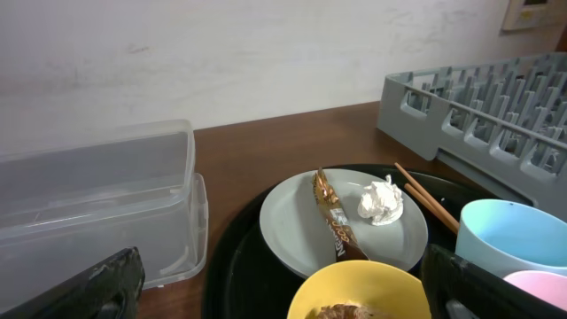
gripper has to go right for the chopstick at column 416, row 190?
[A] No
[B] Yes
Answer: B
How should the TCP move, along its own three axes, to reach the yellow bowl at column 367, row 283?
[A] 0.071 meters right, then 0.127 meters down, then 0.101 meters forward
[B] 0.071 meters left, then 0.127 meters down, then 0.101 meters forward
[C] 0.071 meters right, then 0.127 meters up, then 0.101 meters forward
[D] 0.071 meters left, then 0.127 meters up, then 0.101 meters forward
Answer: A
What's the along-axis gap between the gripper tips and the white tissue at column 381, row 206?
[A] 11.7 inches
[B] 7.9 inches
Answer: B
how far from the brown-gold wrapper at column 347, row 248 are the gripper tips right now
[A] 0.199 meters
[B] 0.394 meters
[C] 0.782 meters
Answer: A
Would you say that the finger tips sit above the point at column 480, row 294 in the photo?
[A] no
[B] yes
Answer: B
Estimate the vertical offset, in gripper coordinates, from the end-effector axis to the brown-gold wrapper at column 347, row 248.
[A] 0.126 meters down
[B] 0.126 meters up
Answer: A
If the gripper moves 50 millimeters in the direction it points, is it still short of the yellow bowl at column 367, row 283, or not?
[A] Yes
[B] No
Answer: A
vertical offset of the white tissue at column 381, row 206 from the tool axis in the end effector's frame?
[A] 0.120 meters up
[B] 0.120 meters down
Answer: B
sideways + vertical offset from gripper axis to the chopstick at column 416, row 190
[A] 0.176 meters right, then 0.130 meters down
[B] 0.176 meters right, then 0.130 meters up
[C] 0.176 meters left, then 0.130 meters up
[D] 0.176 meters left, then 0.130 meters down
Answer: A
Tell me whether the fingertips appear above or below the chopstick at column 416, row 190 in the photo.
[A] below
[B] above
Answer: A
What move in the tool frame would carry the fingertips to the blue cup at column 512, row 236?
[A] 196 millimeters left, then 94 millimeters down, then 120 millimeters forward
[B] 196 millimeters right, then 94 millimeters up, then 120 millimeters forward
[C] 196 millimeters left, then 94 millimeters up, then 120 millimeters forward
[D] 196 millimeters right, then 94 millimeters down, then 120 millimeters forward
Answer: D
